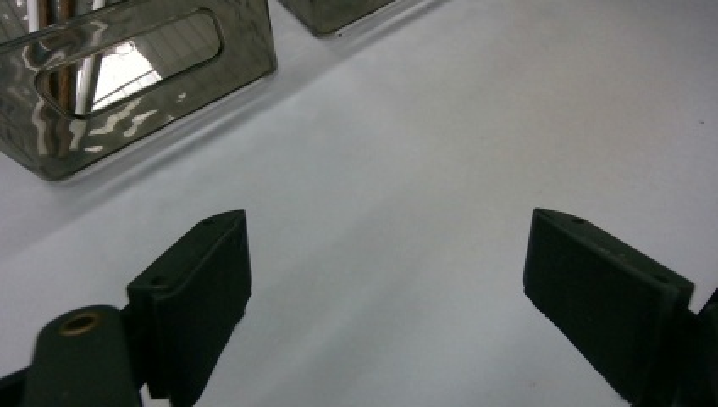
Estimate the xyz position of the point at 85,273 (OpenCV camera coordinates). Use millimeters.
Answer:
(-135, 35, 181)

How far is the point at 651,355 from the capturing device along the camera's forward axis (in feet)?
0.21

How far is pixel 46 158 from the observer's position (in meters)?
0.18

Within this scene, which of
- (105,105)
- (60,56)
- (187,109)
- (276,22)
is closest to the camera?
(60,56)

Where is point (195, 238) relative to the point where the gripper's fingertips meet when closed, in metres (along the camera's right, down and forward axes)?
(-0.047, 0.001, -0.031)

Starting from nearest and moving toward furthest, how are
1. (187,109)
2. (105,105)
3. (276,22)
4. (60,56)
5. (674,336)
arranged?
(674,336) < (60,56) < (105,105) < (187,109) < (276,22)

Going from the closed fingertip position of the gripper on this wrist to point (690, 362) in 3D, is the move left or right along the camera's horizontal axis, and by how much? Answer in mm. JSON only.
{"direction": "right", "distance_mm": 45}

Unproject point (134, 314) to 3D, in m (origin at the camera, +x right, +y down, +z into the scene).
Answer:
(-0.039, 0.020, 0.064)

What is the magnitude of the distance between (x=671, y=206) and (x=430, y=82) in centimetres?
16.0

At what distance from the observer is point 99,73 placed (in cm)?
16.7

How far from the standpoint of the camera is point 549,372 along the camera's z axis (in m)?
0.17

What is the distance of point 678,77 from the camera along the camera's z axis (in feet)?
0.84

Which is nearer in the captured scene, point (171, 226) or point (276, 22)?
point (171, 226)

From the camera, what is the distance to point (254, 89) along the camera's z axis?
235 millimetres

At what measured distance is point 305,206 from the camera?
7.95 inches

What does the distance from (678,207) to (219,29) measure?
0.28 metres

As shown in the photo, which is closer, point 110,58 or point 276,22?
point 110,58

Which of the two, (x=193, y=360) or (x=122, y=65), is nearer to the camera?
(x=193, y=360)

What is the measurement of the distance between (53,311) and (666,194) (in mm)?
335

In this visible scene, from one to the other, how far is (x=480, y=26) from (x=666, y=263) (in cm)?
19.4

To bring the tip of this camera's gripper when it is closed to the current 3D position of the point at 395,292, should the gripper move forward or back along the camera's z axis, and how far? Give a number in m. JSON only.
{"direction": "forward", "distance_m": 0.072}

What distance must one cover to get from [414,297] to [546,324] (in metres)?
0.07

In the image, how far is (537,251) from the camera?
0.09m

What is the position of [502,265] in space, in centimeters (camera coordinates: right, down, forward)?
(7.6, 3.3, 19.2)

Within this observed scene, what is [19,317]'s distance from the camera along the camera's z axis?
0.559 ft

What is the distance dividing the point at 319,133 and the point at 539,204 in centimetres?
13.5

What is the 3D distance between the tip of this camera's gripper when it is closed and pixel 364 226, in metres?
0.09
